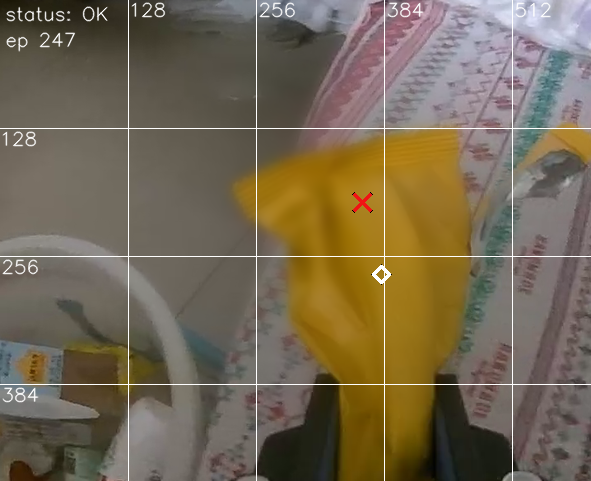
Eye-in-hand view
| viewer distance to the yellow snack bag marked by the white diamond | 0.11 meters |
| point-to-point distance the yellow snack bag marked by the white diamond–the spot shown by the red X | 0.02 meters |
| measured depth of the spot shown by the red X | 0.12 meters |
